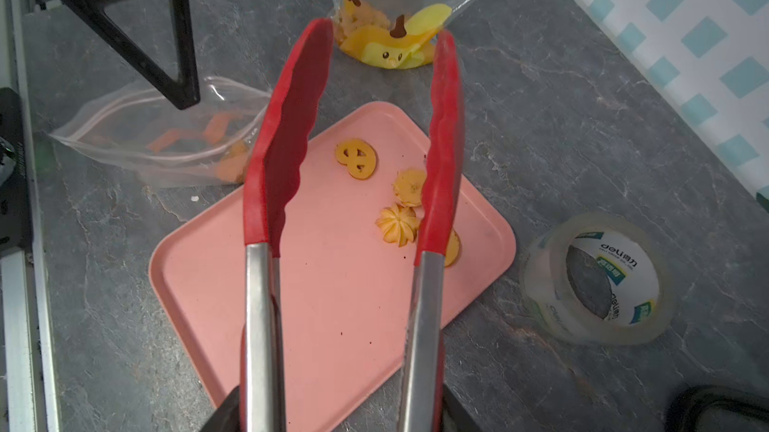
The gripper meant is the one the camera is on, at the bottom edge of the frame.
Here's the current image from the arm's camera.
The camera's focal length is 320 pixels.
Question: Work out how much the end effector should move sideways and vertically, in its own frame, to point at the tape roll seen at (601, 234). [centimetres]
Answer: 23.2cm right and 4.3cm down

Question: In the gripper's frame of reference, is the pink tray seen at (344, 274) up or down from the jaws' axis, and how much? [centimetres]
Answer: 8.4cm down

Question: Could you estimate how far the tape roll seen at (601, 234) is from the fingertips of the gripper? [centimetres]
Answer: approximately 30.4cm

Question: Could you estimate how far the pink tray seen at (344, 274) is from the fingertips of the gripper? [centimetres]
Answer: approximately 21.0cm

